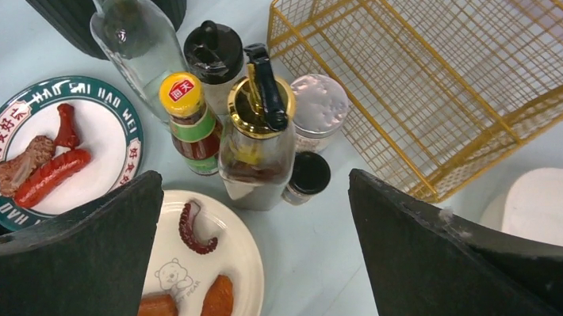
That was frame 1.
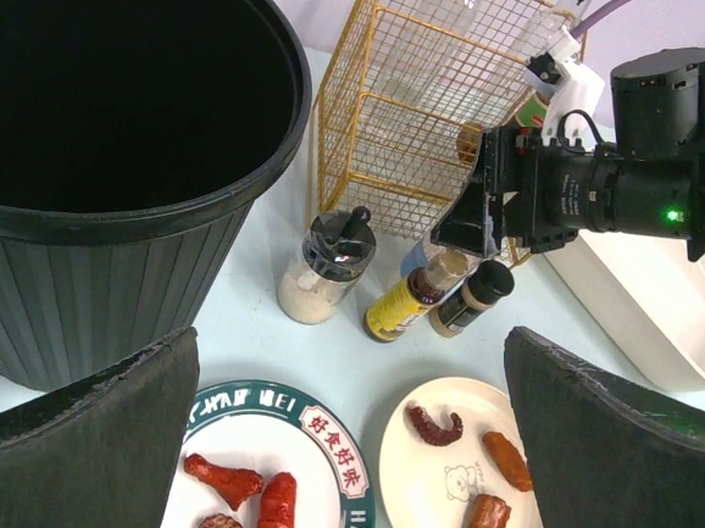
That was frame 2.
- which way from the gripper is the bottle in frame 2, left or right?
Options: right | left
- right
